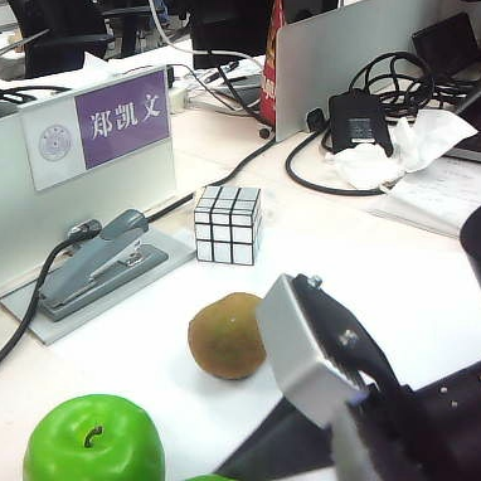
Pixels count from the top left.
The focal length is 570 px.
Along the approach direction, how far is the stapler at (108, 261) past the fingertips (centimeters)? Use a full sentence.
In the pointing direction, the distance still to close between the jaws and the stapler at (108, 261) is 36.3 centimeters.
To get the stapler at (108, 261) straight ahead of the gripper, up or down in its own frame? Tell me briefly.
You'd move down.
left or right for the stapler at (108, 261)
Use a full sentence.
To center on the stapler at (108, 261), the arm must translate left.
